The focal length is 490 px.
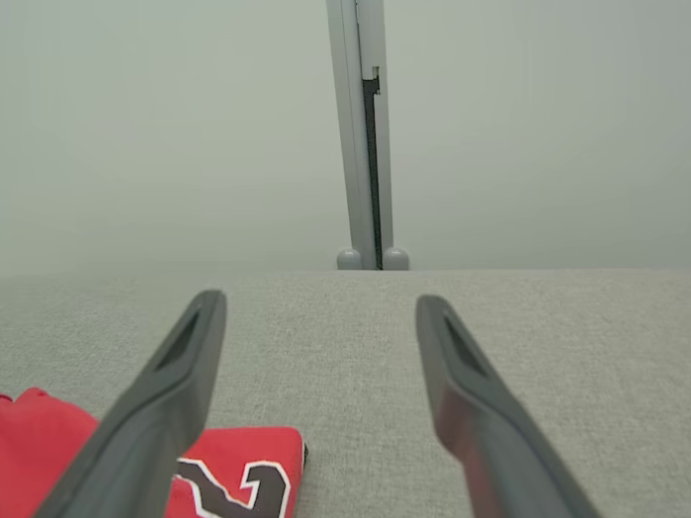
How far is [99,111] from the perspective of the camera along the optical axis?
0.706 meters

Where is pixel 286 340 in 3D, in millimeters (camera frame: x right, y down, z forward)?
(-44, 59, 349)

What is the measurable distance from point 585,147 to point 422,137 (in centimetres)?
20.5

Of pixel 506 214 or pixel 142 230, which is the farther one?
pixel 142 230

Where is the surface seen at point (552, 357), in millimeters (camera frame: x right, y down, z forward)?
(133, 63, 310)

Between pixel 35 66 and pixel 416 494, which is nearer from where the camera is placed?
pixel 416 494

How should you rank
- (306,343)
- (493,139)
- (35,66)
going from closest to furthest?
1. (306,343)
2. (493,139)
3. (35,66)

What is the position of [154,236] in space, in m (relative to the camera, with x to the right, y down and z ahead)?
(-0.320, -0.038, 0.795)

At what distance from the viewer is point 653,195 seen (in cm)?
63.4

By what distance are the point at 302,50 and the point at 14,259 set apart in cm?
67.5

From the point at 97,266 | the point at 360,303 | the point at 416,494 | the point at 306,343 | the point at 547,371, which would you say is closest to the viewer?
the point at 416,494

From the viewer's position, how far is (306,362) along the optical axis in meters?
0.324

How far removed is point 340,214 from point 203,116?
24.2 centimetres

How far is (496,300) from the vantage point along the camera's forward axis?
1.250ft

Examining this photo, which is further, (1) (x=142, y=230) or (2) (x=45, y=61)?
(1) (x=142, y=230)

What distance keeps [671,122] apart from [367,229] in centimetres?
40.6

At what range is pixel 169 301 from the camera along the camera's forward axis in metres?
0.429

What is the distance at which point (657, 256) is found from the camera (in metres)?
0.671

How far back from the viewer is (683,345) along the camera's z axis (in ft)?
1.028

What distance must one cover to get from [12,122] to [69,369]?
0.592 m

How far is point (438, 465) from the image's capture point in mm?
241

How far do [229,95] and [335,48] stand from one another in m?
0.160

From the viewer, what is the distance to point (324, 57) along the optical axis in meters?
0.625
